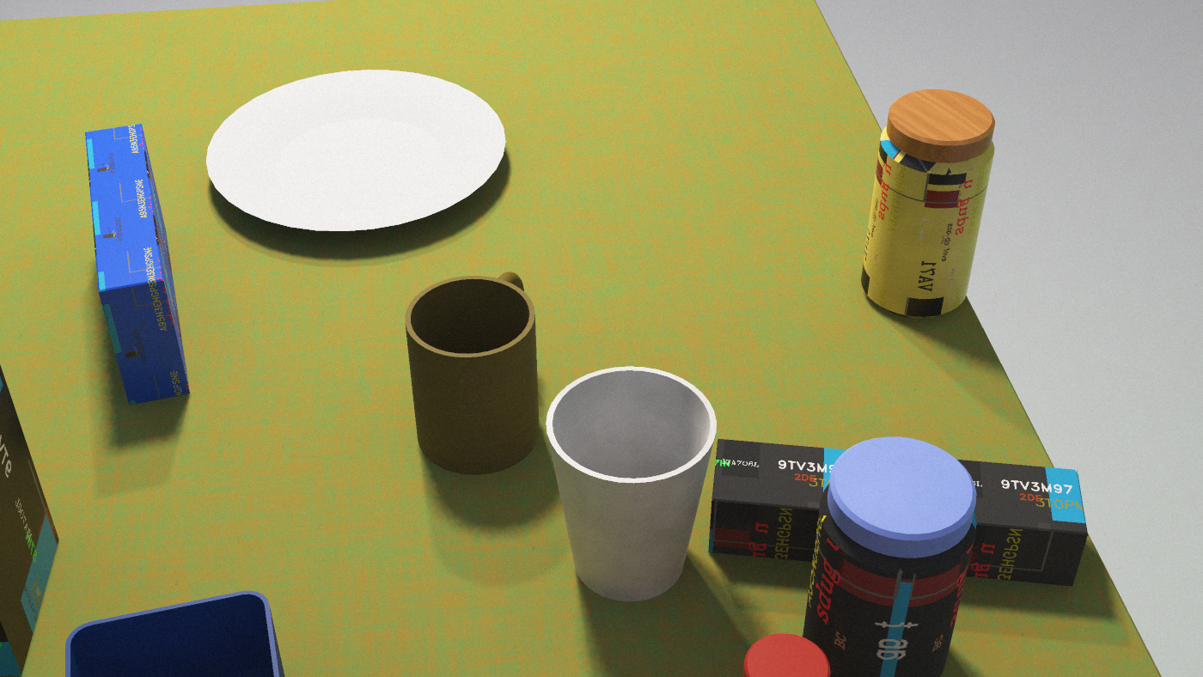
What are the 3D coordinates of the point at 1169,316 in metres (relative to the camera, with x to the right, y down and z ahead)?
(0.805, -0.031, 2.146)

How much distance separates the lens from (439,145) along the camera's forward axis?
1.095 m

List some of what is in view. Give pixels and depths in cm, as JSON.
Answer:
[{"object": "mug", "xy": [474, 390], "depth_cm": 80.3}, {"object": "box", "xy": [134, 265], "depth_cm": 85.0}]

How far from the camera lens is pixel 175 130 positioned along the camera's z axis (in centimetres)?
111.9

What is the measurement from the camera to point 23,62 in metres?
1.196

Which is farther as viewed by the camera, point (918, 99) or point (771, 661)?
point (918, 99)

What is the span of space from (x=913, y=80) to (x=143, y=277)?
2022 mm

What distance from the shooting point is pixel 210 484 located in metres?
0.838

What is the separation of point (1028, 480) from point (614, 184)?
0.396 meters

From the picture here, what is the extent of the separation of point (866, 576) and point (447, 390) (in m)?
0.254

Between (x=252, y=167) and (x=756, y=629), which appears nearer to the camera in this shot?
(x=756, y=629)

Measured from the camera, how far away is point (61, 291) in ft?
3.184

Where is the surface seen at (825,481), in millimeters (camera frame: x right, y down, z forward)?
(116, 74, 783)

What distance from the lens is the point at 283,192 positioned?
1.048m

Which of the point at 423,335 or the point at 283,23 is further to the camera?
the point at 283,23

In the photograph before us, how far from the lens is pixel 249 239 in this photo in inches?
39.93

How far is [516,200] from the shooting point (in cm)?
104.9

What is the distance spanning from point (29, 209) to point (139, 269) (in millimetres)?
241
